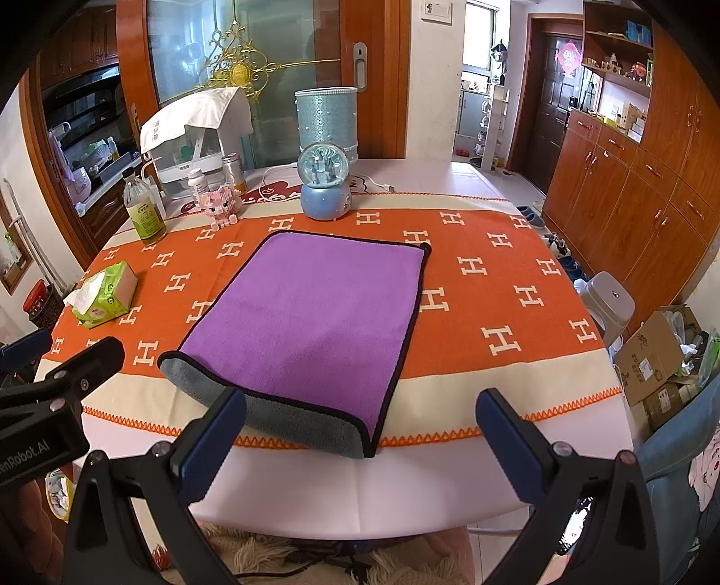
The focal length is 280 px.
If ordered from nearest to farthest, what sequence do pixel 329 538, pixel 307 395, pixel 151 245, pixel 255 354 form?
1. pixel 329 538
2. pixel 307 395
3. pixel 255 354
4. pixel 151 245

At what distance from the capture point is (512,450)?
77mm

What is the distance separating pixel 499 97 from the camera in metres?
1.96

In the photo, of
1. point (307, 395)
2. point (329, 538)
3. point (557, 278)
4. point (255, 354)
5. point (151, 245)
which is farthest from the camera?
point (151, 245)

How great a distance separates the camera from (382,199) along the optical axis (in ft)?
1.89

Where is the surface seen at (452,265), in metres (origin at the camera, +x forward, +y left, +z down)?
(0.434, -0.151, -0.072)

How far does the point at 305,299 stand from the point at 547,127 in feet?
10.71

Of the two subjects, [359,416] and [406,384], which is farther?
[406,384]

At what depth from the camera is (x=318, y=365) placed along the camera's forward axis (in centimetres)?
31.7

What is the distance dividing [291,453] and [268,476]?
3.7cm

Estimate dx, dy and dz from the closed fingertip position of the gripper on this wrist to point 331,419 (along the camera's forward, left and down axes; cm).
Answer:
(13.0, 3.0, 7.3)

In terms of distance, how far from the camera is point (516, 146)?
243.4 centimetres

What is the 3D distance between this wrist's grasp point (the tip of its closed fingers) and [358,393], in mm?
175

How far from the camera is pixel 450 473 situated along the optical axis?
237 millimetres

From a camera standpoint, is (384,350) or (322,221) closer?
(384,350)

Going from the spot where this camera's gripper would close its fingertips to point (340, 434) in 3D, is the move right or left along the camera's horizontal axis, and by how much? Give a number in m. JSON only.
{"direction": "left", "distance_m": 0.021}

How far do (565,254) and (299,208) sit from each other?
6.315 feet

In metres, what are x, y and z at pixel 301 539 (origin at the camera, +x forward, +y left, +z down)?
(0.201, 0.061, 0.233)

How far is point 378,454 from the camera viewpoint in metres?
0.25

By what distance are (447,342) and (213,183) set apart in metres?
0.73

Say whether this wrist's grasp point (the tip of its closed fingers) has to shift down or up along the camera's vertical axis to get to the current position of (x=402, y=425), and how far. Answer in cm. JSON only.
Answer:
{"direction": "down", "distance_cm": 8.8}

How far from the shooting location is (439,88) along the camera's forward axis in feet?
1.93

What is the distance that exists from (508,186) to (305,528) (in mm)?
3051

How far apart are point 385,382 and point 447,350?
0.09 meters

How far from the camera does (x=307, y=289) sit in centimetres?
39.6

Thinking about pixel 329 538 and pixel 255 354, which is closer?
pixel 329 538

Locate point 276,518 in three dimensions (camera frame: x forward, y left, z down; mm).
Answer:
(207, 85, 209)
